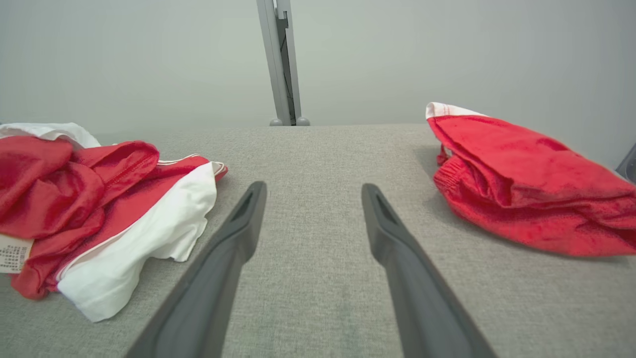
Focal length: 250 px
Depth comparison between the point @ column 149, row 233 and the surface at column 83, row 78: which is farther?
surface at column 83, row 78
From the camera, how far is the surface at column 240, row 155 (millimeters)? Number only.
315
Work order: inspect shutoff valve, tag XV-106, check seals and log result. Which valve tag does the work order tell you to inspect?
XV-106
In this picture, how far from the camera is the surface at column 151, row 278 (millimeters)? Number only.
181
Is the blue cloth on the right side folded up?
It's folded, but it's red, not blue.
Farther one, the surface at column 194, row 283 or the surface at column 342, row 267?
surface at column 342, row 267
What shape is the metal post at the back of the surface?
It is a long, narrow, straight bar that leans slightly.
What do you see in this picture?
Two gripper fingers reach over a grey surface, with a rumpled red and white cloth on the left, a folded red cloth on the right, and a pale wall with a metal post behind.
